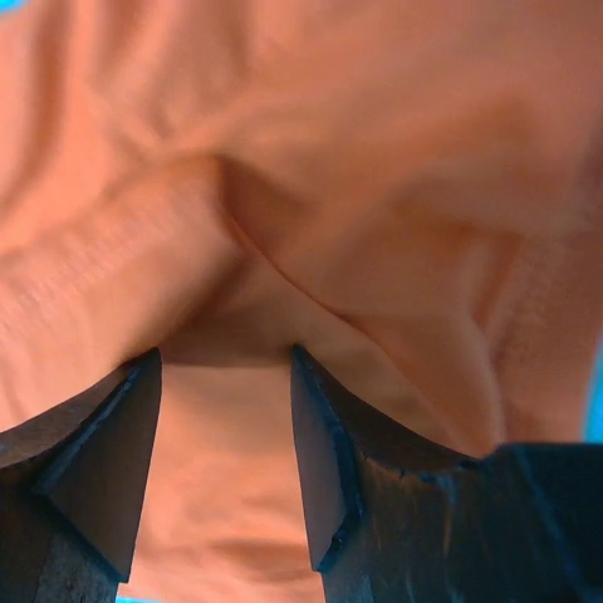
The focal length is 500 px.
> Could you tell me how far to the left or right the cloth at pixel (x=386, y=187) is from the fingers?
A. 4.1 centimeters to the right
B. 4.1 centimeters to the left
A
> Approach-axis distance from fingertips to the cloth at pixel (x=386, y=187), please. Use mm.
18 millimeters
